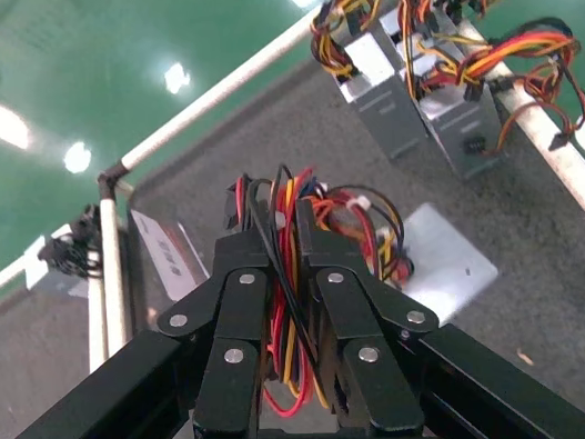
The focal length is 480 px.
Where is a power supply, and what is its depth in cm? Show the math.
Pixel: (447, 259)
Endpoints: (405, 236), (471, 299)
Apparent size = sqrt((471 - 405)^2 + (299 - 236)^2) = 91 px
True size ≈ 11.5 cm
Depth = focal length * true size / apparent size = 480 * 11.5 / 91 = 60.7 cm
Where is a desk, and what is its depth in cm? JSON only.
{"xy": [580, 295], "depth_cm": 51.1}
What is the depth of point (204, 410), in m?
0.082
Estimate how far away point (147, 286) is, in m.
0.903
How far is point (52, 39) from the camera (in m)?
2.260
